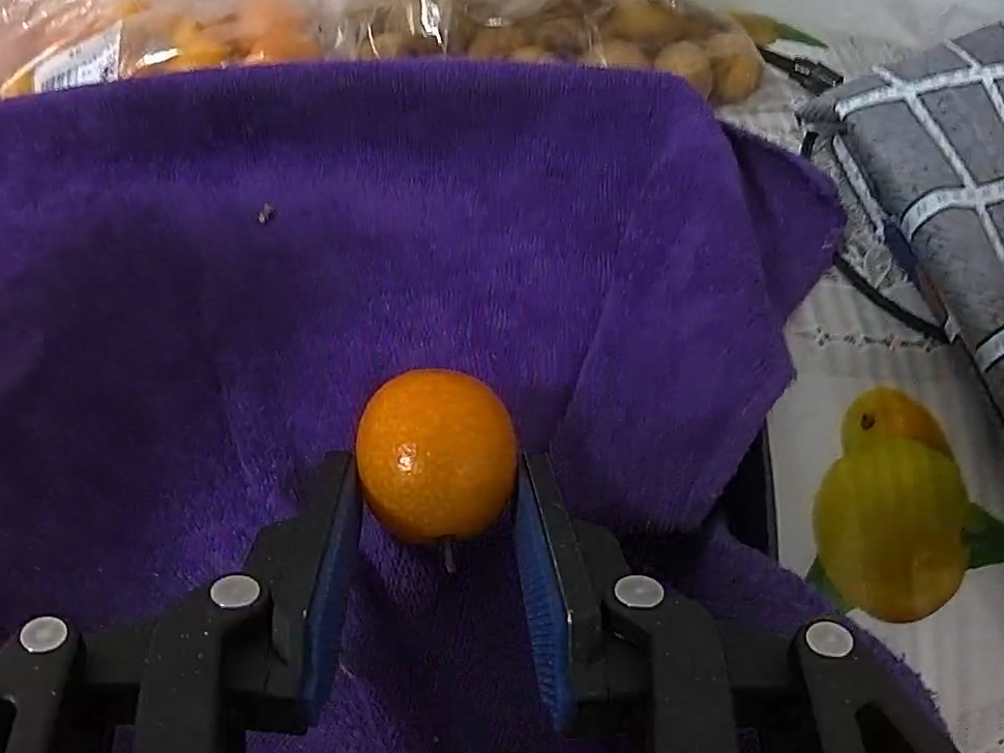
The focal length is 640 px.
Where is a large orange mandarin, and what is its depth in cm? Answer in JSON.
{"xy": [437, 439], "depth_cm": 10.9}
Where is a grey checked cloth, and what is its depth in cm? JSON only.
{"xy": [938, 140], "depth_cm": 14.2}
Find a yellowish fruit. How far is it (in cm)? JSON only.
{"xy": [891, 504], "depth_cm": 12.4}
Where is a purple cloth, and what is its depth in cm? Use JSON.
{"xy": [167, 284], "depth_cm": 17.8}
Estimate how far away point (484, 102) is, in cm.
17.8
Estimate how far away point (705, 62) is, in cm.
20.0
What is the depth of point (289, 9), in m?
0.225
